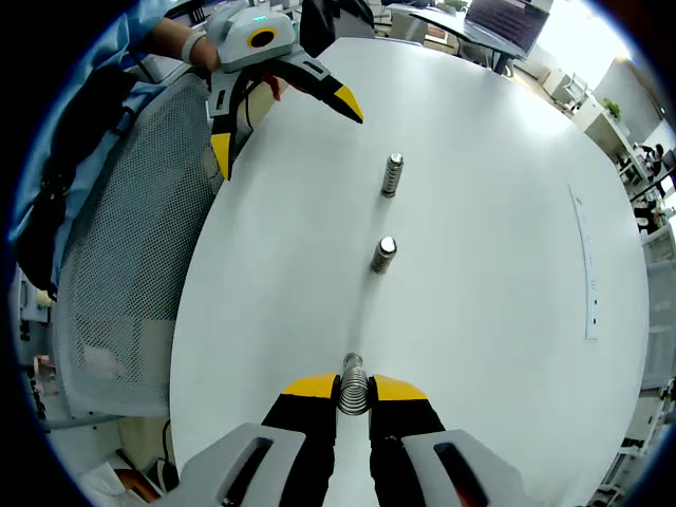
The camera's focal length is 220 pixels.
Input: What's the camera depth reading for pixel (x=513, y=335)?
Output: 0.196 m
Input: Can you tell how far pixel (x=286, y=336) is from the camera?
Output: 0.200 m
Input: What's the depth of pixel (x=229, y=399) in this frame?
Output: 0.182 m
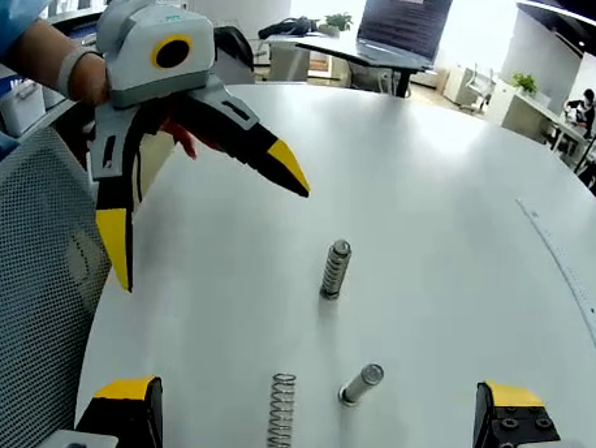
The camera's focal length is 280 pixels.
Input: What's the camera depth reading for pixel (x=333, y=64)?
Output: 3.231 m
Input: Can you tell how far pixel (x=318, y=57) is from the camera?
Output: 3.538 m
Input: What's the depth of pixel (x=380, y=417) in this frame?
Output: 0.150 m
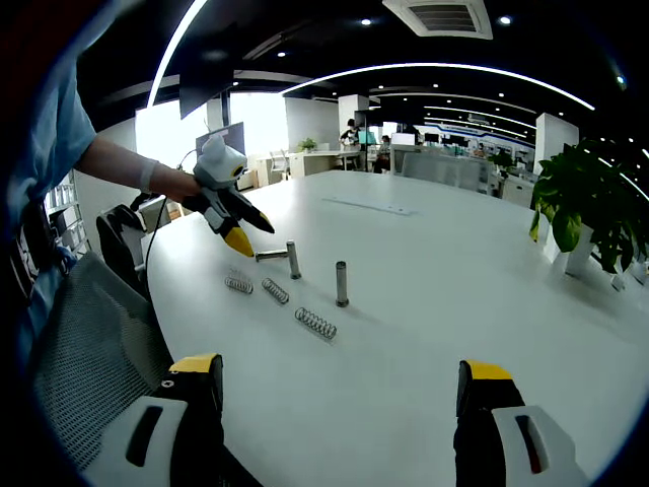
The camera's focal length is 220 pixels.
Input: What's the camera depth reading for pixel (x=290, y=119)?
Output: 4.329 m
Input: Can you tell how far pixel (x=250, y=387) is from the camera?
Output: 0.167 m
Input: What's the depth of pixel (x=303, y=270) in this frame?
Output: 0.339 m
